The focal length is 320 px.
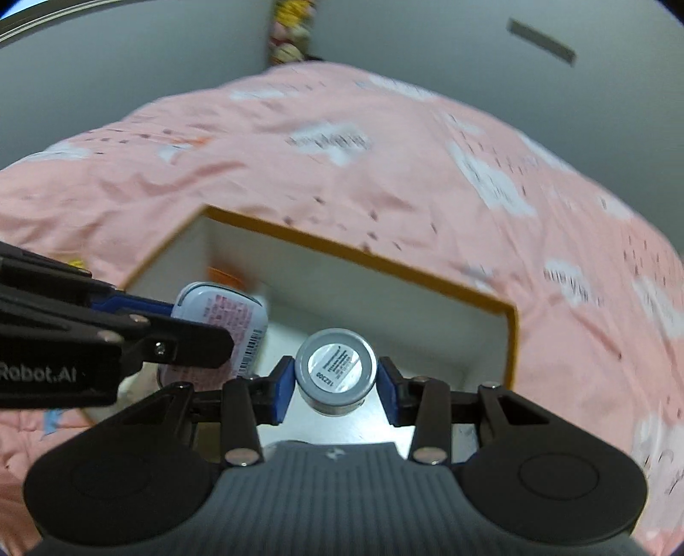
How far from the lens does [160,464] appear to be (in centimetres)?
4.9

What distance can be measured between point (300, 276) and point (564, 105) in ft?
6.512

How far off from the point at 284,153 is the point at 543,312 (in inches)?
19.41

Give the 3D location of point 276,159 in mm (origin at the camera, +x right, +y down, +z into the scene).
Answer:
(-111, -227, 526)

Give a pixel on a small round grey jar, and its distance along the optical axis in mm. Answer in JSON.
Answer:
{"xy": [337, 371], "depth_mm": 137}

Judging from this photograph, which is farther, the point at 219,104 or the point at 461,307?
the point at 219,104

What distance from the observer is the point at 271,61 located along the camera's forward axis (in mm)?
1732

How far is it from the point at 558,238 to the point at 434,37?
1614mm

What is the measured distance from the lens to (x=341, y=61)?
68.02 inches

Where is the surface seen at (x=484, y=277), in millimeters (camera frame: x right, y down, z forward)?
(180, -14, 370)

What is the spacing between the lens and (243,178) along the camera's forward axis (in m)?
0.428

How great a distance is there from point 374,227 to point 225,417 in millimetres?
398

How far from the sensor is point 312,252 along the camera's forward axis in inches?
10.97

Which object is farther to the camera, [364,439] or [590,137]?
[590,137]

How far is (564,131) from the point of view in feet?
4.582

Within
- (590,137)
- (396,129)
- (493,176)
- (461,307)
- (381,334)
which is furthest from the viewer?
(590,137)

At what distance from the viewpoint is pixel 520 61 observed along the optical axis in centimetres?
126.5

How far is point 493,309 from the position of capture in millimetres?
241
